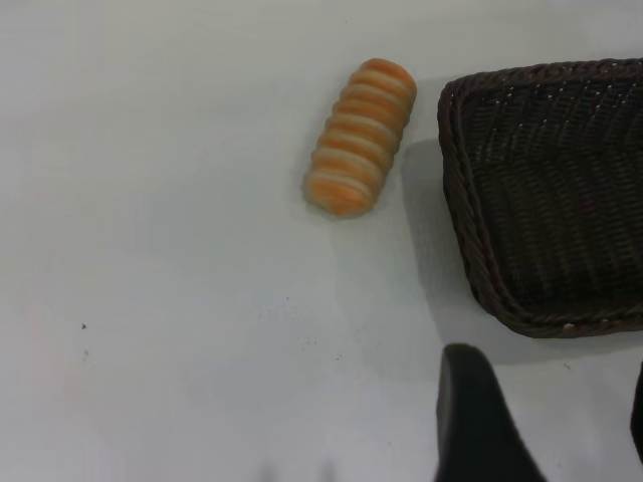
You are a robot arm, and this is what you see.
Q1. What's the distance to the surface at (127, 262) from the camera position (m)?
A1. 0.486m

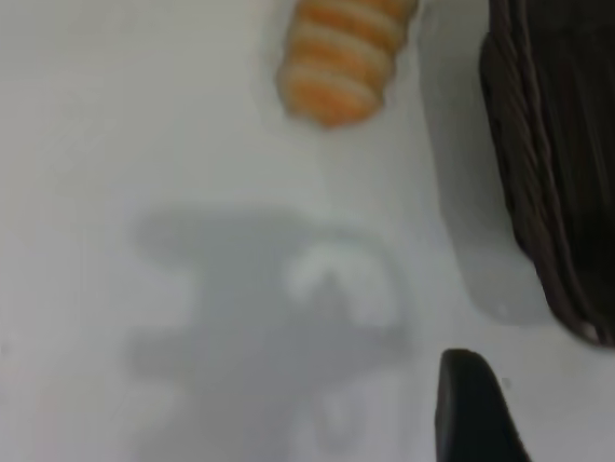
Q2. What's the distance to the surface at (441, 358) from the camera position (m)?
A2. 0.392m

